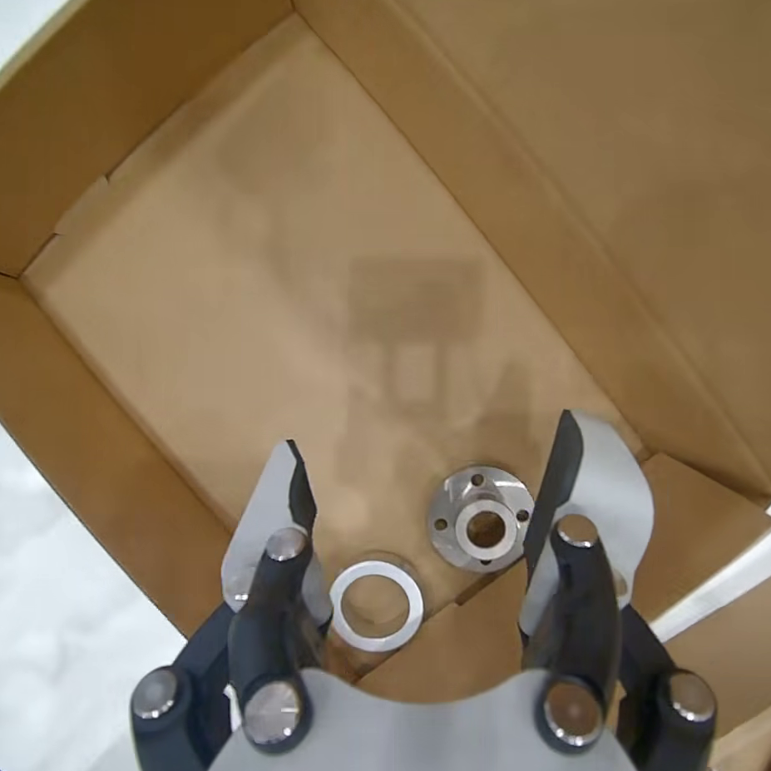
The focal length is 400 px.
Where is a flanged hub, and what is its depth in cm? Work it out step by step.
Location: (456, 500)
Endpoints: (465, 571), (491, 466)
Size in pixels = sqrt((491 - 465)**2 + (571 - 466)**2) = 108 px
True size ~ 6.0 cm
Distance from the camera = focal length * true size / size in pixels = 400 * 6.0 / 108 = 22.2 cm
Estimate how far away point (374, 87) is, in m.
0.20
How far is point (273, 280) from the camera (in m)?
0.21
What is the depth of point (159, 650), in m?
0.22
